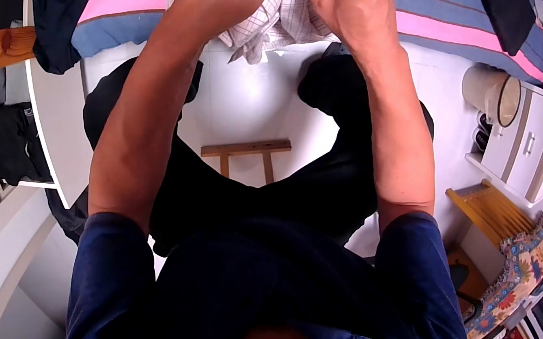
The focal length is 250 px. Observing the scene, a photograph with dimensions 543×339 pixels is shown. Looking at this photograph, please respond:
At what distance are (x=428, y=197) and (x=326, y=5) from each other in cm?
26.9

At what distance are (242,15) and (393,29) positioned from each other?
139 mm

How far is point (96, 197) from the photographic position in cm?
22.2

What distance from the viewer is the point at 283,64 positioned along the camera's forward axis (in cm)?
74.5

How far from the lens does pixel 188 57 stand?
172 mm

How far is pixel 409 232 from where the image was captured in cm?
26.6

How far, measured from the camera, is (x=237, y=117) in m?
0.82

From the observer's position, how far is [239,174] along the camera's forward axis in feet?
3.42

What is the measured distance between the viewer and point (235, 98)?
78.7 cm

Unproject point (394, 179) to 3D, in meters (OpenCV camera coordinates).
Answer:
(0.156, 0.017, 0.289)

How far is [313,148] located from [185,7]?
73.7cm

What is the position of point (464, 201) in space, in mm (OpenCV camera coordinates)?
(1044, 210, 1045)

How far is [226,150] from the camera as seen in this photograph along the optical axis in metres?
0.83

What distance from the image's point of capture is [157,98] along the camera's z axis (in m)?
0.18

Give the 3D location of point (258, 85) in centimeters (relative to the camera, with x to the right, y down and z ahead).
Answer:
(-4.1, -26.9, 77.4)

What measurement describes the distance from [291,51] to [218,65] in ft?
0.79
